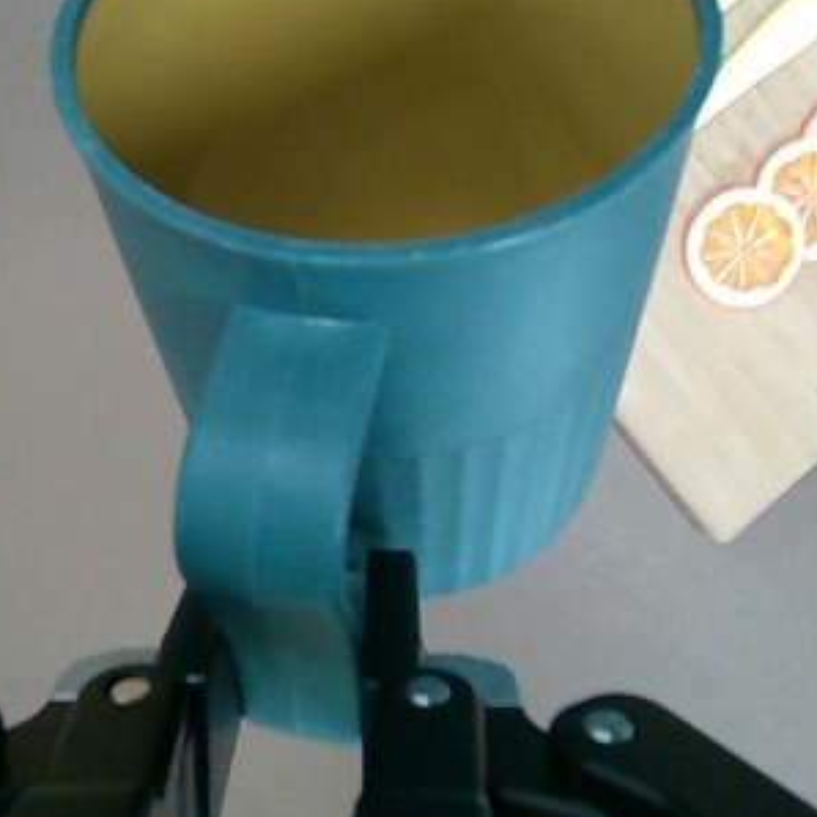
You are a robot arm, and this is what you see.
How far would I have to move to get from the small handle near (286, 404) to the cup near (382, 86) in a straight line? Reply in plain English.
Looks like 0.09 m.

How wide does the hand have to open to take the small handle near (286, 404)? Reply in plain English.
roughly 0.02 m

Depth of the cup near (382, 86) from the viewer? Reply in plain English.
The depth is 0.20 m.

